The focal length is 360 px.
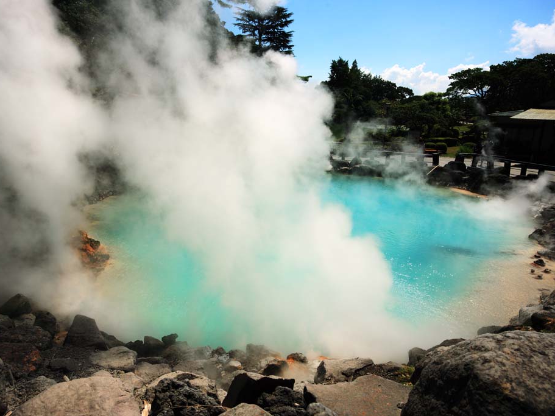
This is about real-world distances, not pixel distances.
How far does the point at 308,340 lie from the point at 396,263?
469cm

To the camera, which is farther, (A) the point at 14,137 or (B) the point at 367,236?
(B) the point at 367,236

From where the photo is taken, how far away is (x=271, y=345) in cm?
692

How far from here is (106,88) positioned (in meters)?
11.4

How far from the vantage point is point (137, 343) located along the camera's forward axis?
19.6 feet

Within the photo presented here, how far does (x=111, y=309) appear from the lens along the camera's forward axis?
24.4 ft

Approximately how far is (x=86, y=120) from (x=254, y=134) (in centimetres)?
486

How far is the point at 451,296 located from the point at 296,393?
646 cm

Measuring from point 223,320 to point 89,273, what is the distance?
11.6 ft

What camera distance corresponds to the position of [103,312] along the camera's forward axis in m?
7.24

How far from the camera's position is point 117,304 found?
303 inches

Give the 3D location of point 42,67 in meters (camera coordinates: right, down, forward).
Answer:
(-4.60, -2.75, 6.95)

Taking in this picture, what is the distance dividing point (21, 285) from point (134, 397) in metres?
4.40

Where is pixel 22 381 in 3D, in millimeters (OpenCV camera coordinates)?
(-2909, 1978, 4029)

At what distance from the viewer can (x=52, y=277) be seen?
24.4 feet

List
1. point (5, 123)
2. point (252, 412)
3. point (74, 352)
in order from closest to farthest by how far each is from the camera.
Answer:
point (252, 412)
point (74, 352)
point (5, 123)

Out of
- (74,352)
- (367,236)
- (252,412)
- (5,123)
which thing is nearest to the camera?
(252,412)

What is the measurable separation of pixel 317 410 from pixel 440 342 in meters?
4.80

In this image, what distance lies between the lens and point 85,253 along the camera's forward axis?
8.97 m

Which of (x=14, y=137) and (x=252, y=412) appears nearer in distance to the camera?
(x=252, y=412)

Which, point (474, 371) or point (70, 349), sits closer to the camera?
point (474, 371)

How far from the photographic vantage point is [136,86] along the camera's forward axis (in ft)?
39.2

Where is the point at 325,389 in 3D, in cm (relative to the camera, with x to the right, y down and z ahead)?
(56, 216, 433)
